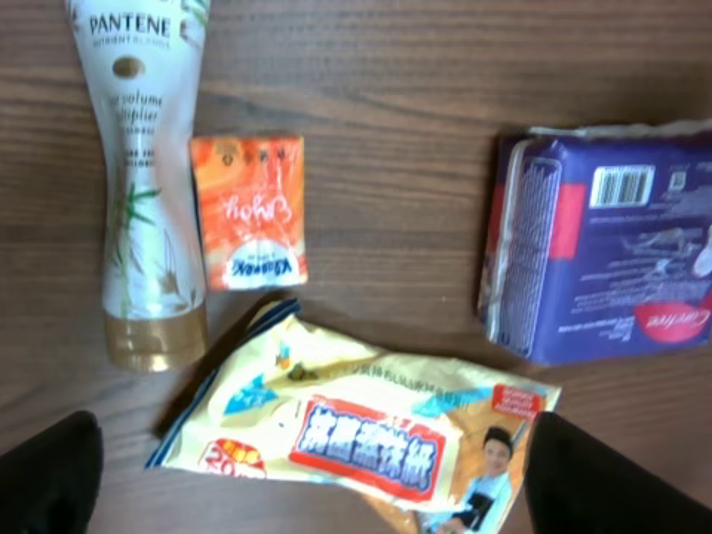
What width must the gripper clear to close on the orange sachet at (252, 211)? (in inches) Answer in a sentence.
The orange sachet at (252, 211) measures 1.9 inches across.

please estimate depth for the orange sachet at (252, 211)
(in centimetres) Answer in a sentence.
Along the camera's viewing axis, the orange sachet at (252, 211) is 22.5 centimetres out.

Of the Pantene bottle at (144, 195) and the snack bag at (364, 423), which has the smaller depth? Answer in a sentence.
Measured from the camera, the closer of the Pantene bottle at (144, 195) and the snack bag at (364, 423) is the Pantene bottle.

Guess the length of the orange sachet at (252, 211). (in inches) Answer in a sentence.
The real-world length of the orange sachet at (252, 211) comes to approximately 2.9 inches.

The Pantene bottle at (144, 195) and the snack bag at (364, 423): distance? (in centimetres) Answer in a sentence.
A straight line from the Pantene bottle at (144, 195) to the snack bag at (364, 423) would be 17.3 centimetres long.

